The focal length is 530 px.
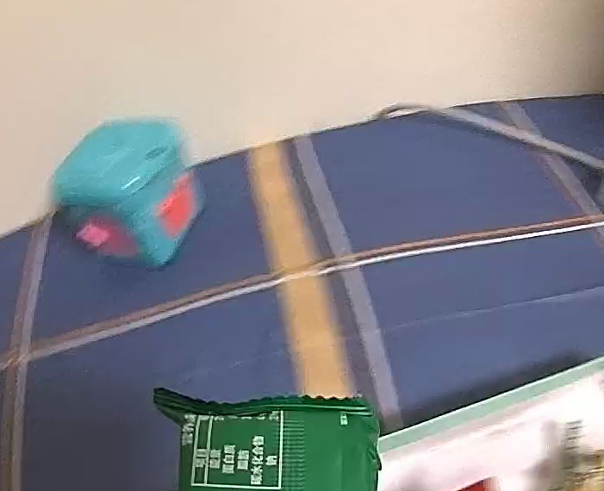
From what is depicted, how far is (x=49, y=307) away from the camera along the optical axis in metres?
0.372

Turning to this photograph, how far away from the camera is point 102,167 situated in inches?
13.33

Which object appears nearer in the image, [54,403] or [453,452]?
[453,452]

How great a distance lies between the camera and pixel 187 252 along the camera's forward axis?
1.267 feet

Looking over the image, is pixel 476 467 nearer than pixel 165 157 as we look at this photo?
Yes

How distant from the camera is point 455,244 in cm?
35.8

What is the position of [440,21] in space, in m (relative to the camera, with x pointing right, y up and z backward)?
(0.117, 0.200, -0.421)

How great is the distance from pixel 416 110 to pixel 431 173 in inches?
3.56

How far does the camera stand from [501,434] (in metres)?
0.259

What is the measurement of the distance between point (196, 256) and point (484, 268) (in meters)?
0.201

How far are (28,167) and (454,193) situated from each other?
0.350m

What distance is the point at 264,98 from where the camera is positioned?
1.445ft

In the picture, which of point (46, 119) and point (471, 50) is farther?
point (471, 50)

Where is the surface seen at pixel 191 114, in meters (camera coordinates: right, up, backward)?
(-0.089, 0.114, -0.434)

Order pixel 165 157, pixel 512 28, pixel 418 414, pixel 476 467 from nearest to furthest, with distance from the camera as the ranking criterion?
pixel 476 467, pixel 418 414, pixel 165 157, pixel 512 28

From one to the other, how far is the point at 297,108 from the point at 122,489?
0.334 m

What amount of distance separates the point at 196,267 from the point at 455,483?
22.7 cm

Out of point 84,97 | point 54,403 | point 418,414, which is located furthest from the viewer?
point 84,97

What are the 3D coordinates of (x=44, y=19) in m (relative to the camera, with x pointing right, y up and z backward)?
(-0.184, 0.186, -0.345)

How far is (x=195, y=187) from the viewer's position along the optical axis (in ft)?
1.318

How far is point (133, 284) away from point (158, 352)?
2.70 inches

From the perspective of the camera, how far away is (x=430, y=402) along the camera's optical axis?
0.279 metres

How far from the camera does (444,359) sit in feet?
0.974
